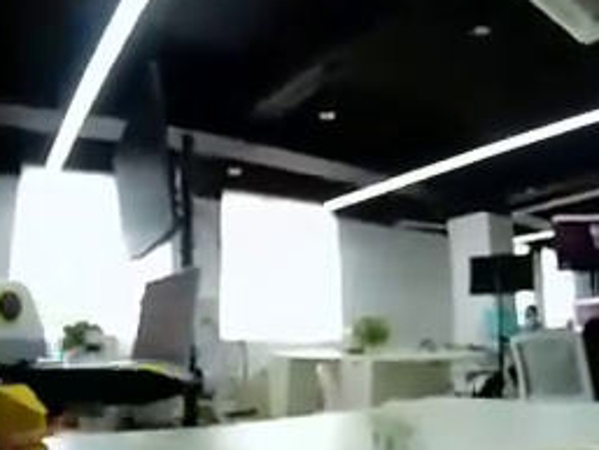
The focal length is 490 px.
[INFO] the single cup at [399, 439] or pixel [551, 145] in front: The single cup at [399, 439]
[INFO] pixel [38, 360] vs pixel [511, 283] closest: Pixel [38, 360]
[INFO] pixel [546, 64] distance from lens: 3.40 meters
